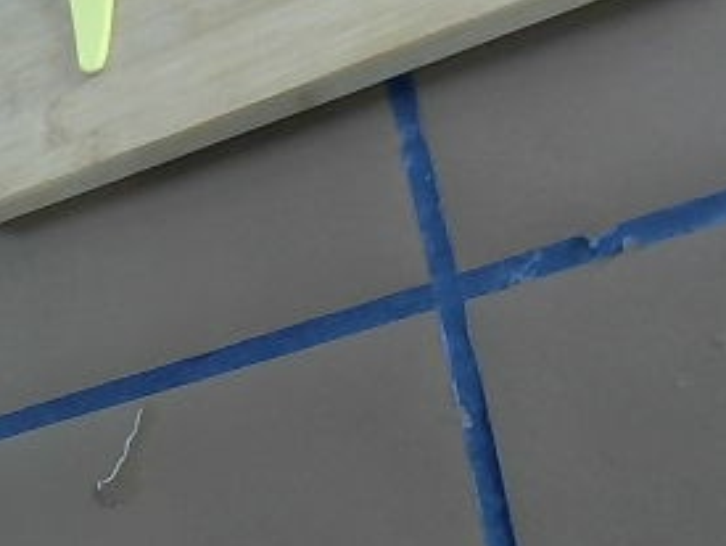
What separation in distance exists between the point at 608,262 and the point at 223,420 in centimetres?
14.7

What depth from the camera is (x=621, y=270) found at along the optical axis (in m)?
0.402

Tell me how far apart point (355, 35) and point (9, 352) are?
18.8cm

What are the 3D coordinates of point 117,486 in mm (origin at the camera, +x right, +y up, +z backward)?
(-93, -81, -452)

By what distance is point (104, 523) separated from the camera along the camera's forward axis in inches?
17.69

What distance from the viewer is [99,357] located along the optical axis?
18.49 inches

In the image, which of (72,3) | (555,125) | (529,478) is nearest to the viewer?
(529,478)

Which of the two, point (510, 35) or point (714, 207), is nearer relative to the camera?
point (714, 207)

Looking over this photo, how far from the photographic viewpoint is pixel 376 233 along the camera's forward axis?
438mm

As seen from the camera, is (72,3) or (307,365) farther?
(72,3)

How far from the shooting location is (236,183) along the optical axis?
466 mm

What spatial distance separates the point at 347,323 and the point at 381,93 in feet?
0.282

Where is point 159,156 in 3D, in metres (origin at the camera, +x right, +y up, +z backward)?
(-0.079, 0.045, -0.473)

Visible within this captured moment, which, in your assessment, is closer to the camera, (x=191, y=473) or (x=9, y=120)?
(x=191, y=473)

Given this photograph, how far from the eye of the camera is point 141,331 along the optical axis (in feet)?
1.527

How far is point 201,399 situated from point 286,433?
0.038 metres

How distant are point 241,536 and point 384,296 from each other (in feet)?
0.325

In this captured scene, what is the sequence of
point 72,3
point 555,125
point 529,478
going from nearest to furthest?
point 529,478 → point 555,125 → point 72,3

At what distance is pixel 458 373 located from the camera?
41.3 cm

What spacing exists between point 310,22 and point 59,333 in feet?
0.512

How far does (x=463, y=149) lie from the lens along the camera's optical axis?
0.434 m

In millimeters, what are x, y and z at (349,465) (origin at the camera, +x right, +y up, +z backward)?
(-4, -67, -419)

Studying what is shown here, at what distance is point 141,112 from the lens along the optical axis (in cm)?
47.1
